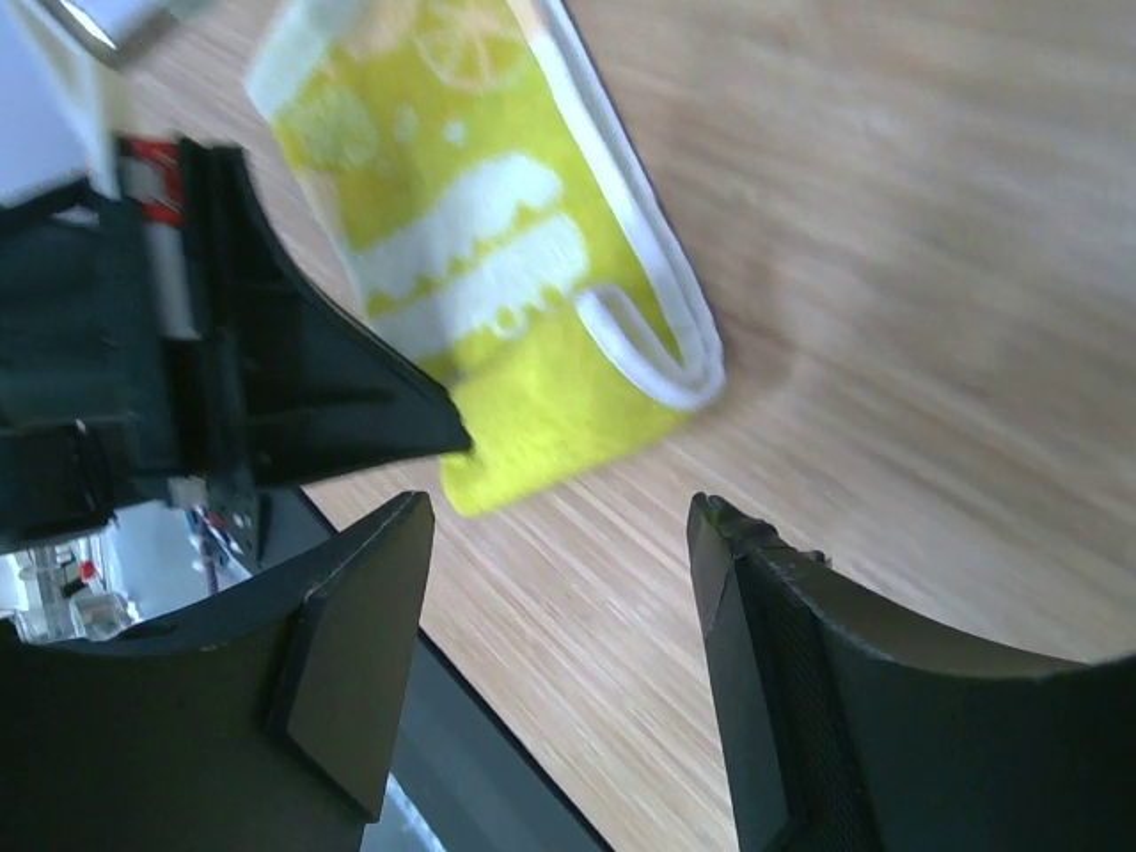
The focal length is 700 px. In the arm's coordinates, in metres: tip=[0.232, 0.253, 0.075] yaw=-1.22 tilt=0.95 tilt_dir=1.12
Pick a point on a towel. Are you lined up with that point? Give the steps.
Towel: at (451, 137)
Where the gripper would land if lowered vertically: (719, 451)
Offset right in the image ≈ -0.091 m
Offset up in the image ≈ 0.088 m
Image right, in the arm's axes = (cos(yaw), sin(yaw)) = (cos(-1.22), sin(-1.22)) = (0.344, -0.939)
Image up, in the arm's axes = (-sin(yaw), cos(yaw)) = (0.939, 0.344)
Move = offset right × image right + offset up × image up = -0.091 × (0.344, -0.939) + 0.088 × (0.939, 0.344) = (0.051, 0.116) m
New position = tip + move = (0.232, 0.253) + (0.051, 0.116) = (0.283, 0.369) m
Length of the move = √(0.051² + 0.116²) = 0.127 m
Lined up (within 0.02 m)? 0.127 ≥ 0.02, so no
